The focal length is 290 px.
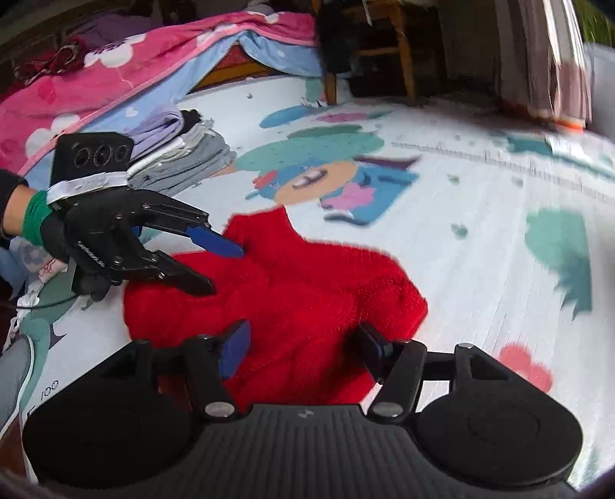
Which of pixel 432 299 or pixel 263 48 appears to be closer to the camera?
pixel 432 299

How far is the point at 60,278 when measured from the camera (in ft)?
1.290

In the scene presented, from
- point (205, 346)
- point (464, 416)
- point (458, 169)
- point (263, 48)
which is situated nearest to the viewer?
point (464, 416)

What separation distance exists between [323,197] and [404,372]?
1.154 feet

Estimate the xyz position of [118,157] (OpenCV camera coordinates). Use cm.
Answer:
(-17.9, -9.8, 22.5)

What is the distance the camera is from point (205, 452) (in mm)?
43

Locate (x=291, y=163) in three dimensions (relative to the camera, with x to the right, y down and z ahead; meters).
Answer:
(-0.022, -0.188, 0.548)

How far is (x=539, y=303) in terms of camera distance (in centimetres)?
18.4

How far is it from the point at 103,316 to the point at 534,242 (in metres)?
0.512

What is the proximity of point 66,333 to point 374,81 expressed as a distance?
4.705ft

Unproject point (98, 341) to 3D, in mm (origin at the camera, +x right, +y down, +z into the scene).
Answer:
(-229, 94, 253)

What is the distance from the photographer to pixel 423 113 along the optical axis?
74.9 cm

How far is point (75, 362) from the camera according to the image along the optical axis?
0.231m

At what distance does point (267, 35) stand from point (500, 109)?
837mm

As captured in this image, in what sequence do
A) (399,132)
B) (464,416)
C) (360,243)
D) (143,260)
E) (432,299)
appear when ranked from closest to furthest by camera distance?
(464,416)
(143,260)
(432,299)
(360,243)
(399,132)

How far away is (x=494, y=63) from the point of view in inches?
23.66

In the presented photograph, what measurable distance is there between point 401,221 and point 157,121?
49.2 centimetres

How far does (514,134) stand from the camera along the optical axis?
1.702 feet

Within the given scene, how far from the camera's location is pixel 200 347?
86mm

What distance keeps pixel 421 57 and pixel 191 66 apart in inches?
38.03

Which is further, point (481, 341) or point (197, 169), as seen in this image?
point (197, 169)

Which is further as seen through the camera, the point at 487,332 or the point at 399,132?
the point at 399,132

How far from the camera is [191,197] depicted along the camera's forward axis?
1.719ft
